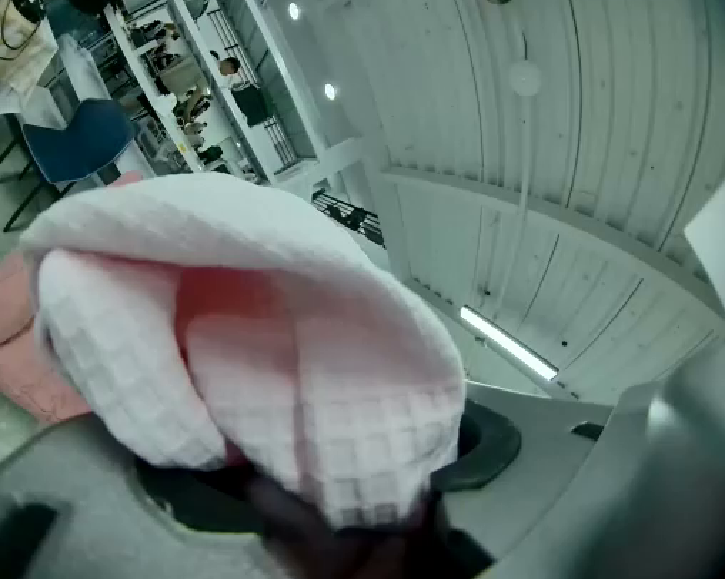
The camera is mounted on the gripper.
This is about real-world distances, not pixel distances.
distance from the point at 403,224 to the point at 518,314 is roughly 1.90 metres
Between the point at 370,111 and the point at 517,227, the distance is 1.88 metres.
Measured from the camera, the point at 483,253 is 2.17 metres away.
